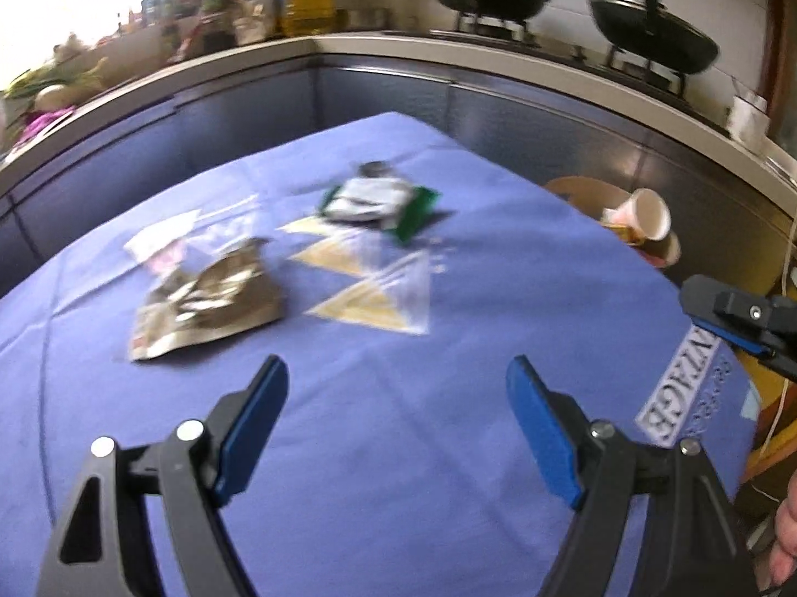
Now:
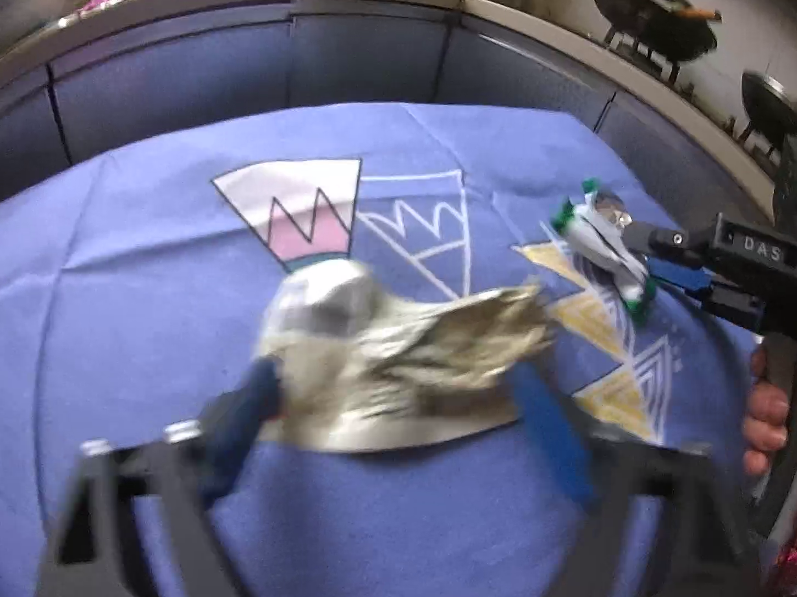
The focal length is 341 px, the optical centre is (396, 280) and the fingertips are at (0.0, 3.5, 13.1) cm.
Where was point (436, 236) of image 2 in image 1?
[229, 237]
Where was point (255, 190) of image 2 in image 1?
[142, 244]
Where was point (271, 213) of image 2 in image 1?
[150, 253]
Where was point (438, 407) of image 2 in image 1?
[207, 322]
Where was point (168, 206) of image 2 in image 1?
[101, 267]
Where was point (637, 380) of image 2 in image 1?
[380, 287]
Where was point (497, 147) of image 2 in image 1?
[298, 165]
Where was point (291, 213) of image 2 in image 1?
[160, 250]
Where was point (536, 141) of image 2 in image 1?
[336, 148]
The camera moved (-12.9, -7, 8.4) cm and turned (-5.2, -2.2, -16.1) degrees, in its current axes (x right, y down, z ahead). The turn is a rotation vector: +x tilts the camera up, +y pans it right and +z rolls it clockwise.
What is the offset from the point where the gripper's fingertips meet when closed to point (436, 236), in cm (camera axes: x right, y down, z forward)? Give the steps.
Match in image 1: (229, 237)
Lens distortion: too large to triangulate
Depth ≈ 16.8 cm
Right of the camera = (x − centre x) × depth ÷ focal length = (436 − 396) × 16.8 ÷ 341 = 2.0 cm
Down from the camera = (y − centre y) × depth ÷ focal length = (236 − 280) × 16.8 ÷ 341 = -2.2 cm
From the fingertips = (right, down, depth) − fingertips = (2.0, -2.2, 16.8) − (0.0, 3.5, 13.1) = (2.0, -5.7, 3.7) cm
If I closed now, would that point be between the fingertips? no
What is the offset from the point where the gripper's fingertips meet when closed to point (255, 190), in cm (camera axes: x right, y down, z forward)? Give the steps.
Match in image 1: (142, 244)
Lens distortion: too large to triangulate
Depth ≈ 16.9 cm
Right of the camera ≈ -7.7 cm
Down from the camera ≈ -4.9 cm
From the fingertips = (right, down, depth) − fingertips = (-7.7, -4.9, 16.9) − (0.0, 3.5, 13.1) = (-7.7, -8.4, 3.8) cm
If I closed now, would that point be between the fingertips? no
